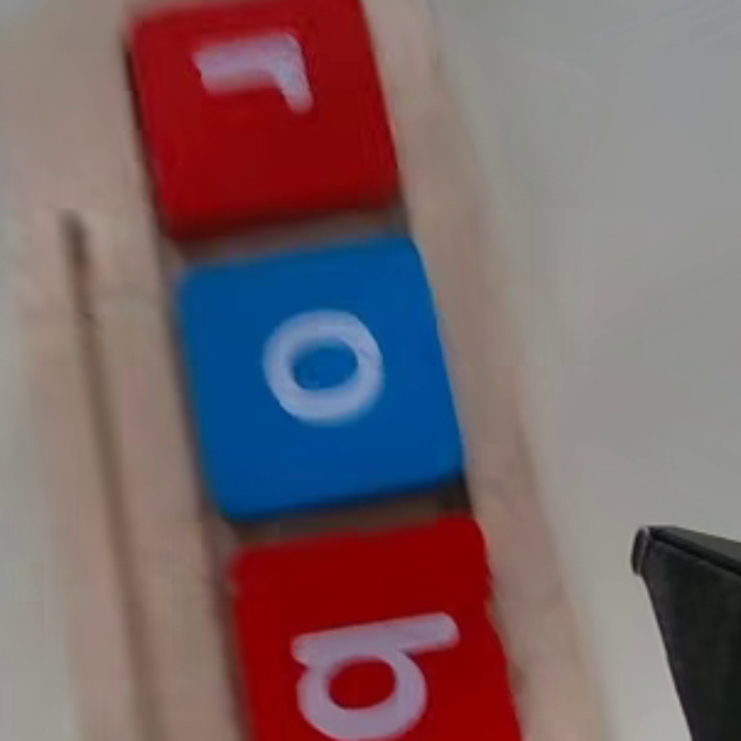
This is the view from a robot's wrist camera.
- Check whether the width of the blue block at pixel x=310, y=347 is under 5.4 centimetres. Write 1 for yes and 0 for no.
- 1
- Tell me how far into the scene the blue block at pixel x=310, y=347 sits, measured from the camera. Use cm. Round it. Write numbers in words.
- eleven centimetres
